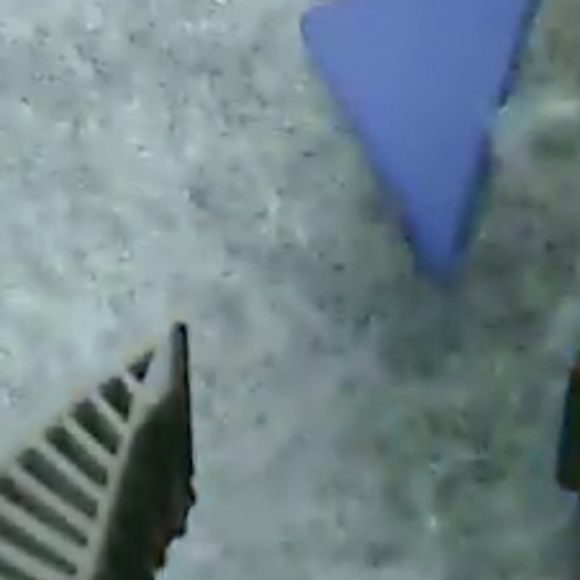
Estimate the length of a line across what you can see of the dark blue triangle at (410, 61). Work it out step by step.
Physical size: about 3.4 cm
Edges: (303, 29), (507, 90)
Size in pixels = sqrt((507 - 303)^2 + (90 - 29)^2) = 213 px
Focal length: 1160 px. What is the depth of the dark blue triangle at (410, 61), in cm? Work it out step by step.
Distance = focal length * physical size / size in pixels = 1160 * 3.4 / 213 = 18.5 cm
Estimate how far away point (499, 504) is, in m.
0.176
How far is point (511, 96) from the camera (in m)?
0.188
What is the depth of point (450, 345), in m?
0.181
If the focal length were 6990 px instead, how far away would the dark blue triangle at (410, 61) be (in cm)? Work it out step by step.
Distance = focal length * physical size / size in pixels = 6990 * 3.4 / 213 = 111.6 cm
